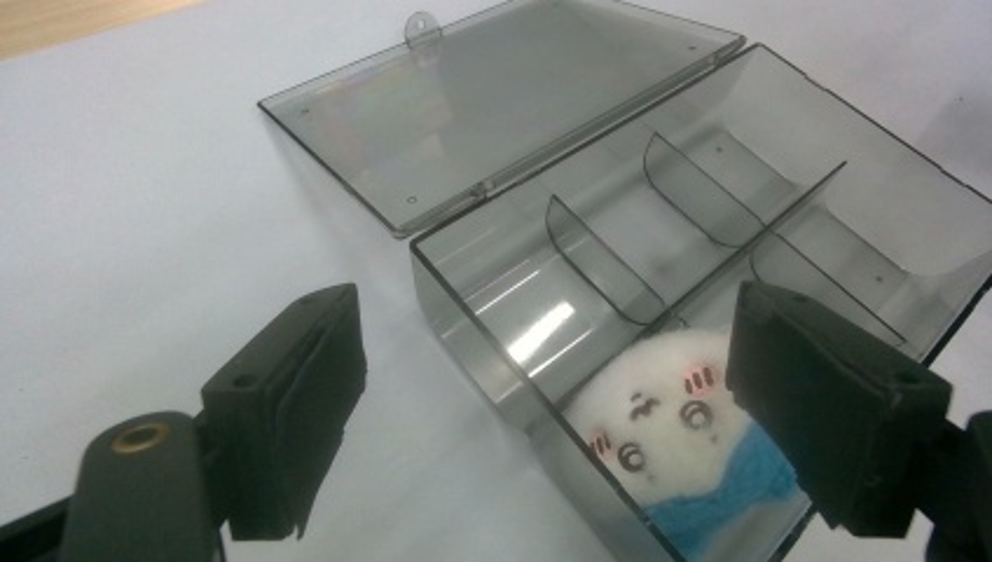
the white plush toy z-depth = 0.14 m
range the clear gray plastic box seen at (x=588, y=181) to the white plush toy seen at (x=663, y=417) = 0.10 m
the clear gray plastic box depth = 0.20 m
